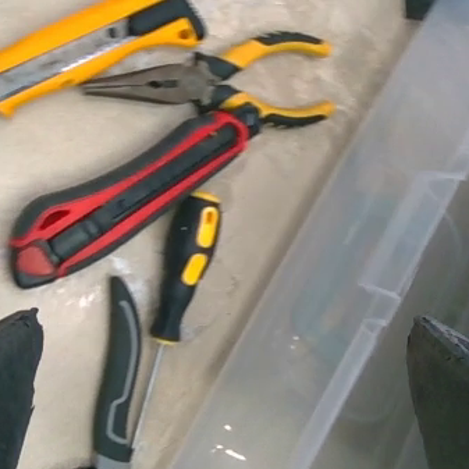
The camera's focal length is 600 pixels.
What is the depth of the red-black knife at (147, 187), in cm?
32.3
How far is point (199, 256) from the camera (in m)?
0.319
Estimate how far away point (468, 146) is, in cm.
29.7
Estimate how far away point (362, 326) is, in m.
0.272
